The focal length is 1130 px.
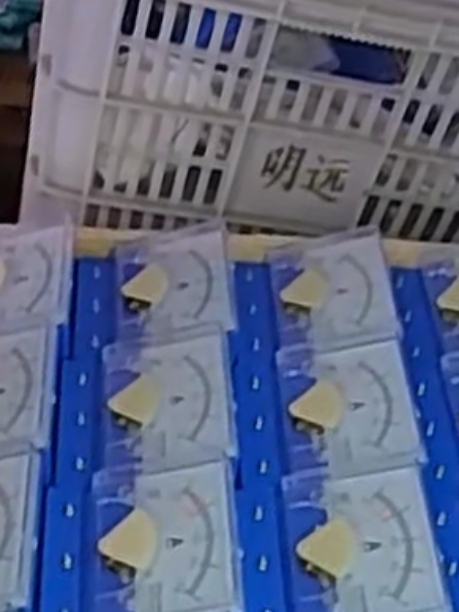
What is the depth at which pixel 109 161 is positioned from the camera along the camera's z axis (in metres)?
0.83

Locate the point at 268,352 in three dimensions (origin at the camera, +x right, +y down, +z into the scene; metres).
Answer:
(0.022, 0.026, 0.640)

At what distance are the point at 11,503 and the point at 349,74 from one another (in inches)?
15.73

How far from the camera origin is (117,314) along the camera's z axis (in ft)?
2.13

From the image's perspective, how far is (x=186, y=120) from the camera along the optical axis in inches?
31.71

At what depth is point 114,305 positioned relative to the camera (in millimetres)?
655

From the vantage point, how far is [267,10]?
73.1 cm

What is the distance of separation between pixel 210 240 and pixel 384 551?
0.23 meters

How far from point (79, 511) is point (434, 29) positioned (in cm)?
39.3

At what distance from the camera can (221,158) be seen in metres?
0.83

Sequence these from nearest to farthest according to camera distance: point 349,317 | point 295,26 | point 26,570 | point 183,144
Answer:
point 26,570, point 349,317, point 295,26, point 183,144

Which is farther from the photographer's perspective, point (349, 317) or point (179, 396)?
point (349, 317)

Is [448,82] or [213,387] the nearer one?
[213,387]

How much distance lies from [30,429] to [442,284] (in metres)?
0.28

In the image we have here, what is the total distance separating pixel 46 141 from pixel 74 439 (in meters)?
0.30

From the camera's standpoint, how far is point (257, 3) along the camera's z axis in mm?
726

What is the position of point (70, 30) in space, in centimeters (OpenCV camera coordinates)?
(-10.9, -18.8, 76.5)

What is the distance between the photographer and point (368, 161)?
2.738 feet

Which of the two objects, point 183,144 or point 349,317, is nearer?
point 349,317

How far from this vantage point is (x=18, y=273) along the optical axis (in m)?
0.65

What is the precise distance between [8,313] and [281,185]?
0.30m

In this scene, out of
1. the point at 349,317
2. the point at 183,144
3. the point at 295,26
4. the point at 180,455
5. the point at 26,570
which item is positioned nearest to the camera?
the point at 26,570

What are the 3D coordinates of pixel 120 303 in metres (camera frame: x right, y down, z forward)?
(-0.064, -0.001, 0.656)
